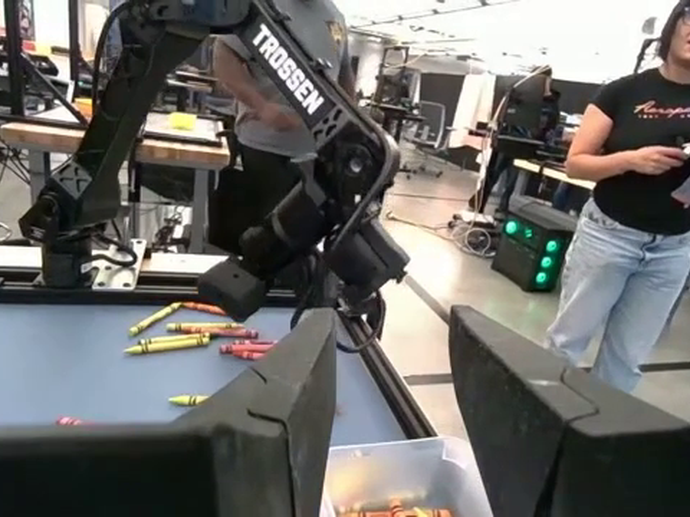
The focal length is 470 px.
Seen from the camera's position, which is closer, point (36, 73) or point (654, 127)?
point (654, 127)

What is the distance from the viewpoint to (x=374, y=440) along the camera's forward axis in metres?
0.446

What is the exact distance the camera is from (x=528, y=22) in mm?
4443

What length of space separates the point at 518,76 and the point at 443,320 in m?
2.170

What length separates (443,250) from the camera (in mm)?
3860

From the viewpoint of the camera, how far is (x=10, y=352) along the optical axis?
48.0cm

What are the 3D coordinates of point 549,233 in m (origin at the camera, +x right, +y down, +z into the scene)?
(1.404, -0.173, 3.166)

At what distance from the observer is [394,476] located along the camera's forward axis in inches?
14.21

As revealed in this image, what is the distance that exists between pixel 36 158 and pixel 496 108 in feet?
10.097

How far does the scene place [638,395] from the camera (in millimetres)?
2180

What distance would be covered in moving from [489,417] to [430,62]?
17.611ft

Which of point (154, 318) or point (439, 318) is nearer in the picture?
point (154, 318)

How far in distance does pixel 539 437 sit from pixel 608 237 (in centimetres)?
160.7

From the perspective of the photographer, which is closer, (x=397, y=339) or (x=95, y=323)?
(x=95, y=323)

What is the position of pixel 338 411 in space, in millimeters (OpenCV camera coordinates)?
(-7, 157, 478)

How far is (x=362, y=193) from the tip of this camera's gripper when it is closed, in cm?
32.6

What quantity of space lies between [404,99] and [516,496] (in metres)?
5.368

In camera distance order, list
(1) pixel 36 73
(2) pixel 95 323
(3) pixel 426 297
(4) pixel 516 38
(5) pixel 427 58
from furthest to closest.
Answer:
1. (5) pixel 427 58
2. (4) pixel 516 38
3. (3) pixel 426 297
4. (1) pixel 36 73
5. (2) pixel 95 323

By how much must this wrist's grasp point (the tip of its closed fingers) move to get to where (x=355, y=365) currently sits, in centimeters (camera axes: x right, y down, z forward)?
(0.2, 11.2, 45.3)

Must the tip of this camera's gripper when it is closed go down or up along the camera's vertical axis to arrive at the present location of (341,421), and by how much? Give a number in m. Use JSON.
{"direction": "down", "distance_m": 0.144}

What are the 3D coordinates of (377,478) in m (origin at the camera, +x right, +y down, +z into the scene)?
(0.025, 0.169, 0.356)

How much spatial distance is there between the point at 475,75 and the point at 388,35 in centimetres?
108.8

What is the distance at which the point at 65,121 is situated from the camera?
174.2 cm

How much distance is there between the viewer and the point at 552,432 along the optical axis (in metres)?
0.060

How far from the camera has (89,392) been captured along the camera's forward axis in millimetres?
442

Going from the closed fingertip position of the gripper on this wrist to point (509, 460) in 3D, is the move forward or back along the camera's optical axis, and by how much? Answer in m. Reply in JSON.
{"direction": "back", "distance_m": 0.036}

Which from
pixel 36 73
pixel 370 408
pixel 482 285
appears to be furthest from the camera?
pixel 482 285
